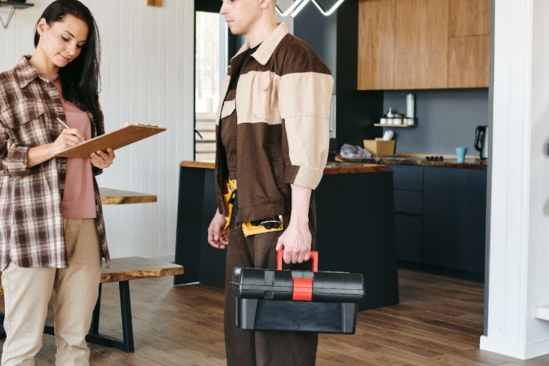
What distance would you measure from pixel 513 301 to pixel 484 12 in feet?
10.5

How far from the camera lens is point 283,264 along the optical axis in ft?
8.59

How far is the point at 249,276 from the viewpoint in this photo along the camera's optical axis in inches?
99.0

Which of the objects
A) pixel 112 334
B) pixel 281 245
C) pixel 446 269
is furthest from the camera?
pixel 446 269

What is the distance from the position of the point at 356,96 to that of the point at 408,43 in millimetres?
749

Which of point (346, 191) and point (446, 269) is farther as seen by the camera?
point (446, 269)

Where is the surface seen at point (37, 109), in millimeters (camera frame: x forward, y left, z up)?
(2646, 737, 229)

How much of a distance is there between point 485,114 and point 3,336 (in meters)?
4.35

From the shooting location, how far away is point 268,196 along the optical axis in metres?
2.63

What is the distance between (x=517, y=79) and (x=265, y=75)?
79.1 inches

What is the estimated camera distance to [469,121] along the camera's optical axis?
7.33 meters

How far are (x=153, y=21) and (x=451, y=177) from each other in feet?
8.98

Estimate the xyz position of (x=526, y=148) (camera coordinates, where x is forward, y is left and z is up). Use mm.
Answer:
(4199, -1216, 167)

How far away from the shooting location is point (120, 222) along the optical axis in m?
6.95

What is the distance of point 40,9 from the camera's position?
21.5 ft

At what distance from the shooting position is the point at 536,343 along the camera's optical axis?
14.1ft

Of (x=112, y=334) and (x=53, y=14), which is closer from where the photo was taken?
(x=53, y=14)

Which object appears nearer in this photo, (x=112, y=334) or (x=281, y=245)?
(x=281, y=245)

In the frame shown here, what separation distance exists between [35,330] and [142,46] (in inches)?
186

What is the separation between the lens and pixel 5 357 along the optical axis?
2614 mm

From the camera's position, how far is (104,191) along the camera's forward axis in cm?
469

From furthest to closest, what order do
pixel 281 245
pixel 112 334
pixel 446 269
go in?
pixel 446 269
pixel 112 334
pixel 281 245

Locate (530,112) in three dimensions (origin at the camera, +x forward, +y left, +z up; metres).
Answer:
(4.18, -1.23, 0.34)
